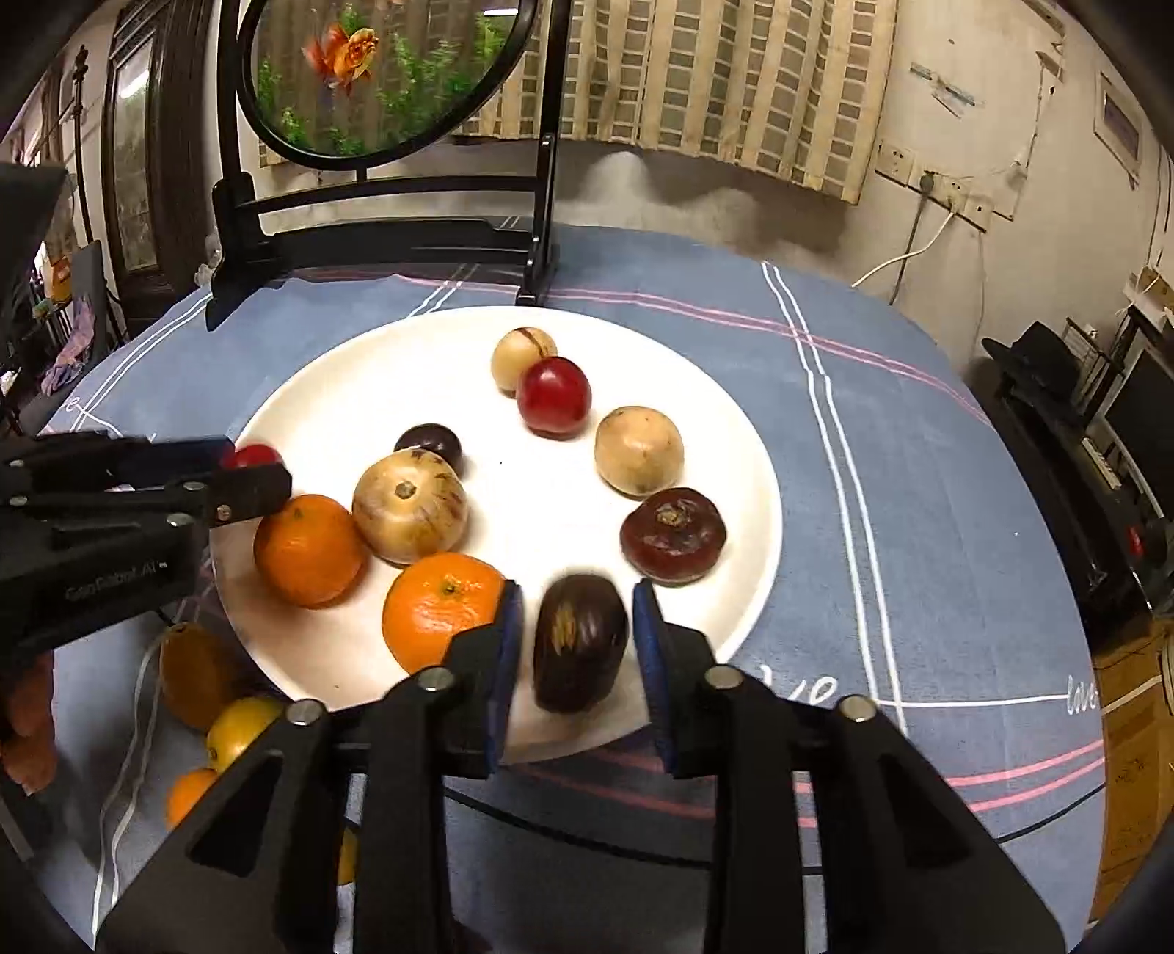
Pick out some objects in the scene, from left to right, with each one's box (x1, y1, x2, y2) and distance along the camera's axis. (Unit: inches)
1. white round plate: [211, 306, 782, 762], 8.0 in
2. beige round fruit: [351, 448, 468, 565], 6.2 in
3. small dark purple fruit: [394, 423, 462, 473], 7.6 in
4. beige round fruit: [491, 327, 558, 394], 9.1 in
5. red round fruit: [516, 357, 591, 436], 8.5 in
6. beige round fruit: [594, 406, 684, 497], 7.7 in

